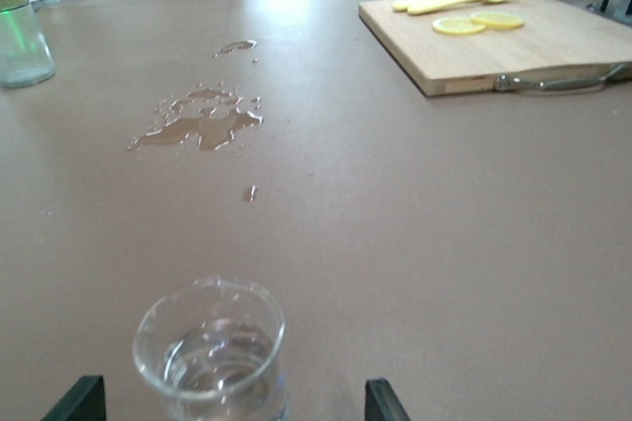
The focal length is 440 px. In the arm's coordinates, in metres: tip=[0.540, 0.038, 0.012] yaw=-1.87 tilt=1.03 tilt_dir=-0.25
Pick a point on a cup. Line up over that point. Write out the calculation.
Cup: at (208, 340)
Where the gripper would land: (239, 388)
Error right in the picture ≈ -0.017 m
Error up in the picture ≈ 0.034 m
Picture right, in the arm's axes = (cos(yaw), sin(yaw)) = (cos(-1.87), sin(-1.87)) = (-0.295, -0.956)
Picture up, in the arm's axes = (-sin(yaw), cos(yaw)) = (0.956, -0.295)
Move = error right * picture right + error up * picture up = -0.017 * (-0.295, -0.956) + 0.034 * (0.956, -0.295) = (0.038, 0.006) m
New position = tip + move = (0.540, 0.038) + (0.038, 0.006) = (0.578, 0.044) m
Length of the move = sqrt(0.038^2 + 0.006^2) = 0.038 m
Lined up before the move (within 0.02 m)? 0.038 >= 0.02, so no
